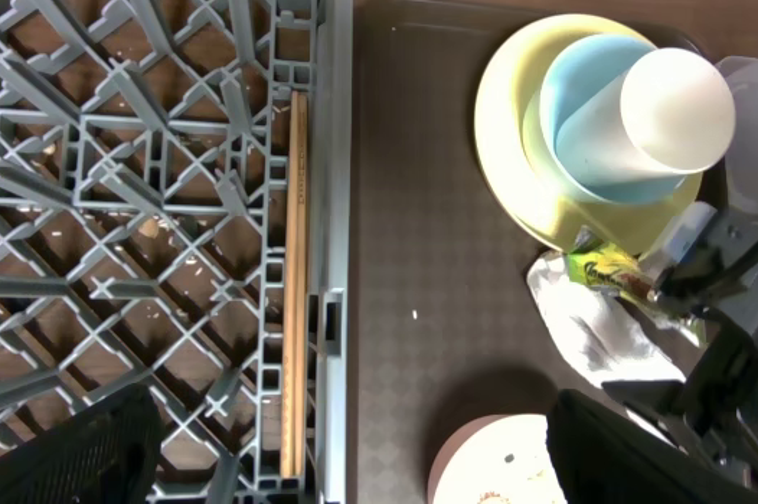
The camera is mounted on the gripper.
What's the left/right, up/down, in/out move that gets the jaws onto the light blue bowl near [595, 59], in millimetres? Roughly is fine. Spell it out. right: one hundred sixty-five millimetres, up: forty-seven millimetres, forward: two hundred seventy-one millimetres
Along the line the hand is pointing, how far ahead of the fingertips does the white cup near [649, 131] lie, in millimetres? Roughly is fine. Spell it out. one hundred ninety-seven millimetres
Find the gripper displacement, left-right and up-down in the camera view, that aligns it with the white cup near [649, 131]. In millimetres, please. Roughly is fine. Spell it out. right: one hundred sixty-nine millimetres, up: fourteen millimetres
